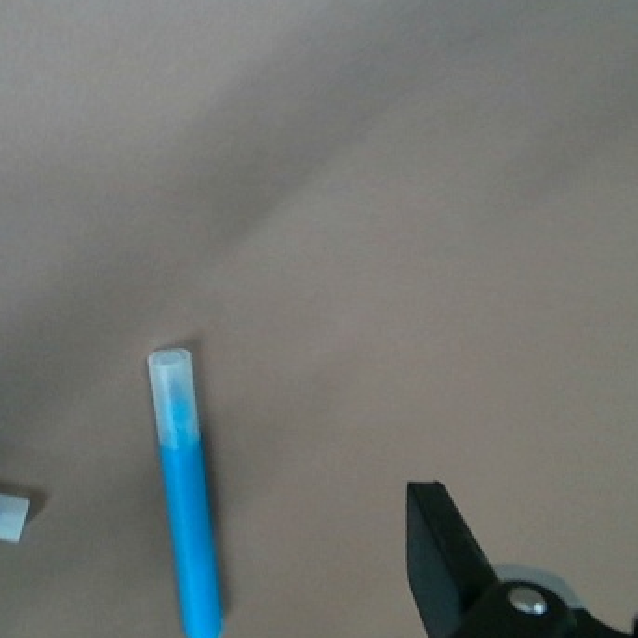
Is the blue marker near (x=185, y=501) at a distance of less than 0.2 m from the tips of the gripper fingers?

yes

